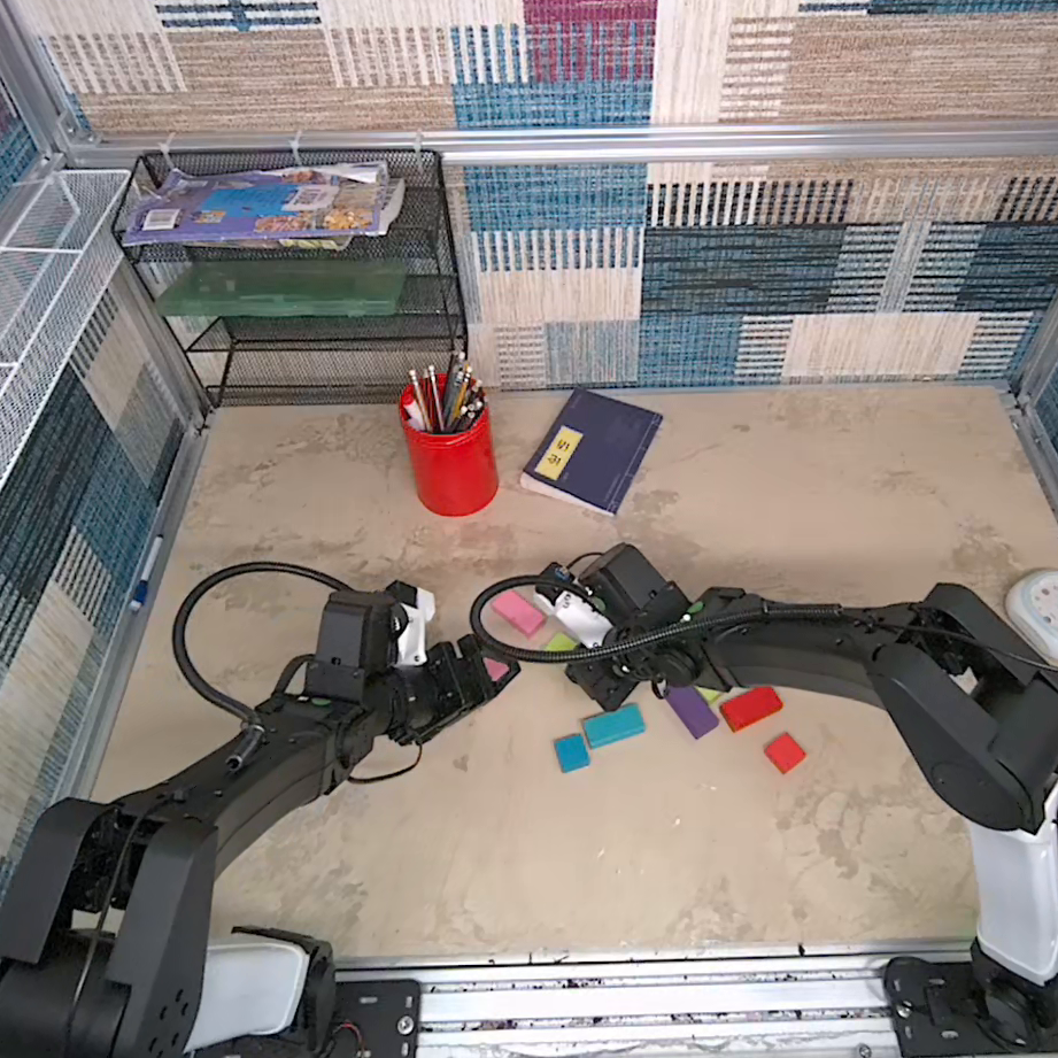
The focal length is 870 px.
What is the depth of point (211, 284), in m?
1.01
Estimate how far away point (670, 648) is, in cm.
72.6
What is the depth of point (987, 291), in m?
1.16
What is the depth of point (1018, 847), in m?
0.55
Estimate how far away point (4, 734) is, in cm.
85.5
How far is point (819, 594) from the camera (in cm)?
100.4
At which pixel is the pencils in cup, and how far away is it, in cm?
(452, 399), 104.7 cm
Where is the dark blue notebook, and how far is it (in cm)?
(592, 449), 116.1 cm
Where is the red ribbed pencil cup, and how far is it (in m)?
(455, 471), 1.081 m
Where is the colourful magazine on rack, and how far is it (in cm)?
(293, 203), 84.9 cm
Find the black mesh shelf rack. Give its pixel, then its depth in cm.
(269, 286), 101.2 cm
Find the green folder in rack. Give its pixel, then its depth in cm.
(202, 290), 101.7 cm
